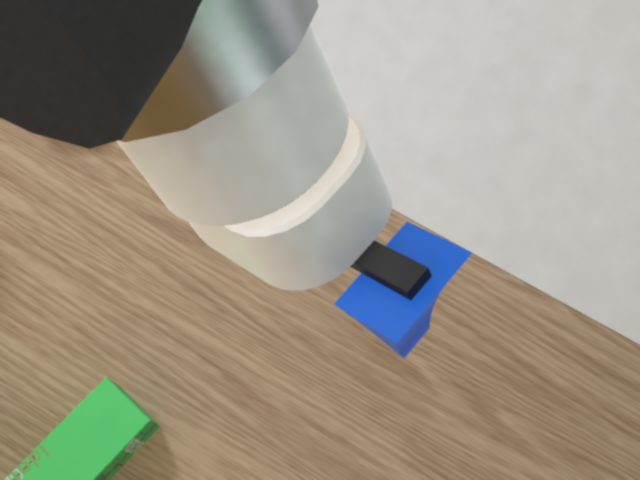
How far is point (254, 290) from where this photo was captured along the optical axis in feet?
2.052

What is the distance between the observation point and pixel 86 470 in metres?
0.544

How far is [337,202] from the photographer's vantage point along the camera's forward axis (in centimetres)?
25.3

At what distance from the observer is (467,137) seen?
1584 millimetres

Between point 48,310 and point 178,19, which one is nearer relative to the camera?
point 178,19

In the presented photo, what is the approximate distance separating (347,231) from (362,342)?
0.361m

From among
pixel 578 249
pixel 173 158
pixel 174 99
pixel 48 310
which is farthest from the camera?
pixel 578 249

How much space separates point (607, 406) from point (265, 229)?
17.27 inches

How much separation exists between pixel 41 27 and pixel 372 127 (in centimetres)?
146.1

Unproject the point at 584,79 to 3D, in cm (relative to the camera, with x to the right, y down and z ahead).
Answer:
(54.3, -33.0, 162.9)

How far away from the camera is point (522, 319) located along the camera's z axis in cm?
61.9

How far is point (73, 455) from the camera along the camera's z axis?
21.53 inches

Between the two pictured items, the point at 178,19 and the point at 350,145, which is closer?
the point at 178,19

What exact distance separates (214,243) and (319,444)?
335mm

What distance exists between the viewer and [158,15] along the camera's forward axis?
166 millimetres

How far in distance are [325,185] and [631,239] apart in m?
1.396

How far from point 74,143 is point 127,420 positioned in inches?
15.10

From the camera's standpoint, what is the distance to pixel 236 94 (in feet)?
0.685

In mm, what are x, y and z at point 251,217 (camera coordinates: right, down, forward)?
(-21, -7, 248)

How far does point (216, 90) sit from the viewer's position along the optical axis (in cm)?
20.6

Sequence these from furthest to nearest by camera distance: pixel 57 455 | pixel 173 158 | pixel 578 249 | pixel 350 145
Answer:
pixel 578 249, pixel 57 455, pixel 350 145, pixel 173 158

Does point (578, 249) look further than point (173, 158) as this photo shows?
Yes

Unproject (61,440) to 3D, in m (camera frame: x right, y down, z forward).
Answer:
(-0.179, 0.139, 0.550)
